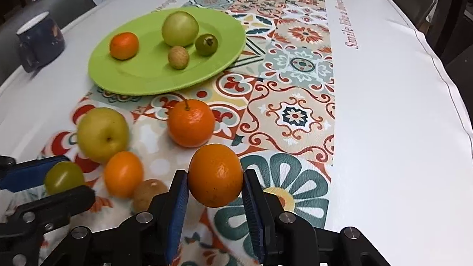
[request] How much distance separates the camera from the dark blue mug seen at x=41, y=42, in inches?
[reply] 11.4 inches.
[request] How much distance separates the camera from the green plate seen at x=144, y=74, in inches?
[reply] 10.2 inches.
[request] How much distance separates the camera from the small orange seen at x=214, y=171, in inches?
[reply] 4.2 inches.
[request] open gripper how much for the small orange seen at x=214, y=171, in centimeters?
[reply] 2.9 centimeters.
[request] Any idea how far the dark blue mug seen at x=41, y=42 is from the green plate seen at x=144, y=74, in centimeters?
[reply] 24.3 centimeters.
